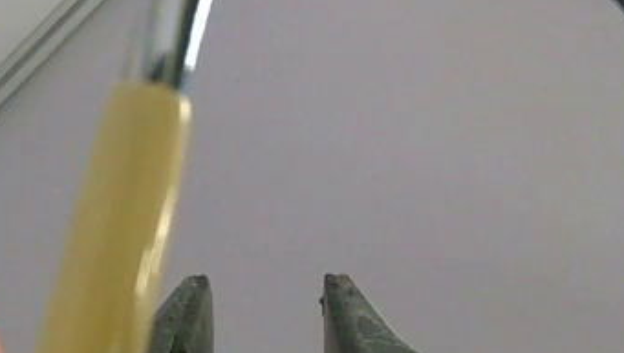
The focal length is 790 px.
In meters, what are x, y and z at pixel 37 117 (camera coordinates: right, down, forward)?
(-0.325, -0.069, 0.918)

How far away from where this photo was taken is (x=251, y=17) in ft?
2.976

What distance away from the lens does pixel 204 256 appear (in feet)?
3.000

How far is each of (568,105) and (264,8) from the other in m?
0.361

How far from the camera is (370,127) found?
90.3 centimetres

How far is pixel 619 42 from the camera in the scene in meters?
0.887

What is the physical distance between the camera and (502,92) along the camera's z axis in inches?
35.17

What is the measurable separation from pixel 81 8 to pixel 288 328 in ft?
1.441

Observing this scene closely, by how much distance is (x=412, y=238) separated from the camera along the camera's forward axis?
2.962 ft

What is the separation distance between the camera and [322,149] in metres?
0.907

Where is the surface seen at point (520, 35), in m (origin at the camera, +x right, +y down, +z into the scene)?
(0.234, -0.159, 0.892)

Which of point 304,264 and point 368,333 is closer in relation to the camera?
point 368,333

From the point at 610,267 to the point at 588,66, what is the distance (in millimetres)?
227

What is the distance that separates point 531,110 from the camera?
2.927 feet

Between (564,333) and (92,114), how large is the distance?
0.600 m

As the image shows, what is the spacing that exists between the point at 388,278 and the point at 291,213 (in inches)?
5.28

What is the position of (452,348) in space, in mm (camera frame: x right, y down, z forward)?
(160, 196, 903)

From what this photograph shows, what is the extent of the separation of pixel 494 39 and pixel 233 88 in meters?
0.303

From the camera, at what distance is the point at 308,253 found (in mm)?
910
